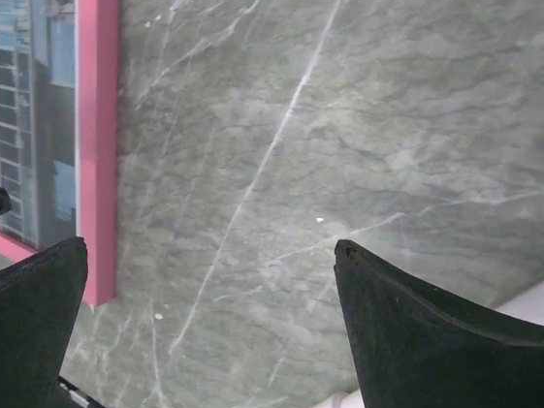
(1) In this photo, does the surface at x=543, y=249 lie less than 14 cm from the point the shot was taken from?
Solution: Nope
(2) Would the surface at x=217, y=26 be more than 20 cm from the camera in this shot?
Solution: Yep
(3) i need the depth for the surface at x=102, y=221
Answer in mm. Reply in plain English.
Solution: The depth of the surface at x=102, y=221 is 335 mm.
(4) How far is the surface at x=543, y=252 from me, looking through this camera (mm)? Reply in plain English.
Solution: Relative to the camera, the surface at x=543, y=252 sits at a depth of 207 mm.
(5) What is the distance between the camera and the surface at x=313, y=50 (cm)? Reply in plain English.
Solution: The surface at x=313, y=50 sits 23.5 cm from the camera.
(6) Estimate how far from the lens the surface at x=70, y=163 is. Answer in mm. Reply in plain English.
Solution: The range from the camera to the surface at x=70, y=163 is 354 mm.
